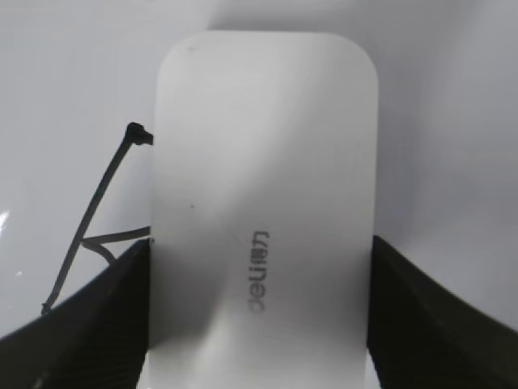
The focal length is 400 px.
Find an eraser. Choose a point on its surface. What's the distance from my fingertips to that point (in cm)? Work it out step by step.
Where the fingertips would meet: at (257, 263), depth ≈ 12.1 cm
Eraser: at (263, 203), depth ≈ 10.7 cm
Forward = object depth - fingertip depth = 10.7 - 12.1 = -1.4 cm
Right of the fingertips ≈ 0.2 cm
Down from the fingertips ≈ -1.9 cm
Distance = √(forward² + right² + down²) = √((-1.4)² + 0.2² + (-1.9)²) = 2.4 cm
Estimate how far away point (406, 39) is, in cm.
13.3
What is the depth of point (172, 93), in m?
0.109
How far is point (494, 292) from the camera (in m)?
0.135
